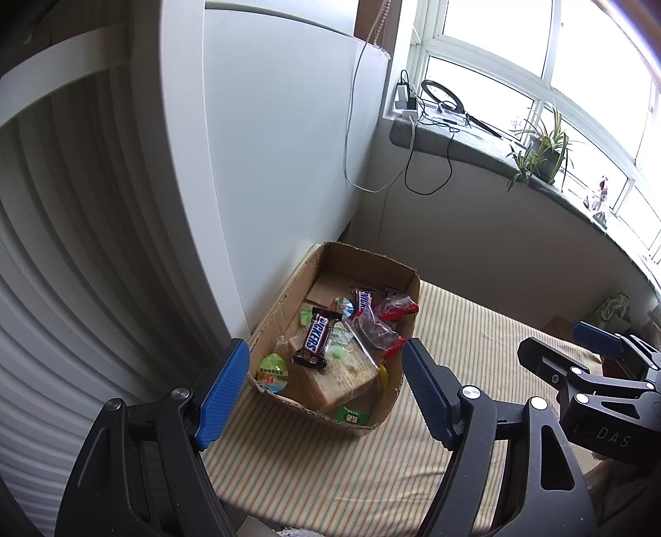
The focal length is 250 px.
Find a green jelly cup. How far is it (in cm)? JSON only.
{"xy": [274, 368], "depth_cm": 30.1}
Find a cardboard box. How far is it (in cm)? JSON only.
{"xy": [289, 298], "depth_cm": 35.1}
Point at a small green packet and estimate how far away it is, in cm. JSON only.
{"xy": [351, 415], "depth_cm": 27.4}
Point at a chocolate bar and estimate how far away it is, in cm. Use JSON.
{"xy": [316, 341], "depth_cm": 29.8}
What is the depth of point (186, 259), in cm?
20.5
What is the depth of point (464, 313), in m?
0.42
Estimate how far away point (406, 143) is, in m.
0.63
